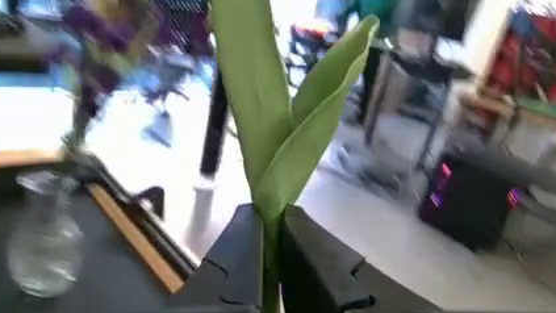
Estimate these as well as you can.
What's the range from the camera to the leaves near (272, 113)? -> In camera coordinates, the leaves near (272, 113) has a depth of 0.11 meters.
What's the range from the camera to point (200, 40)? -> In camera coordinates, point (200, 40) has a depth of 2.45 meters.
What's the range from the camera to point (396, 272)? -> In camera coordinates, point (396, 272) has a depth of 2.47 meters.
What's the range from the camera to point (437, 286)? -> In camera coordinates, point (437, 286) has a depth of 2.43 meters.
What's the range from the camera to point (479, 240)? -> In camera coordinates, point (479, 240) has a depth of 2.89 meters.
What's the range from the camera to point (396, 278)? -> In camera coordinates, point (396, 278) has a depth of 2.42 meters.
